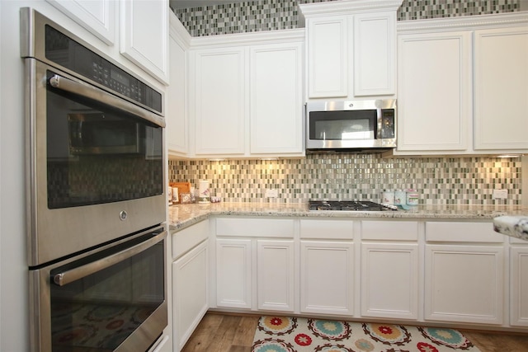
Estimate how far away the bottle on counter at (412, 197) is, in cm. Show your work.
Opposite edges: (412, 189), (412, 206)
True size ≈ 14.4 cm
Size in the image = 206 − 189 = 17 px
Focal length ≈ 250 px
Depth = focal length × true size / size in the image = 250 × 14.4 / 17 = 211.8 cm
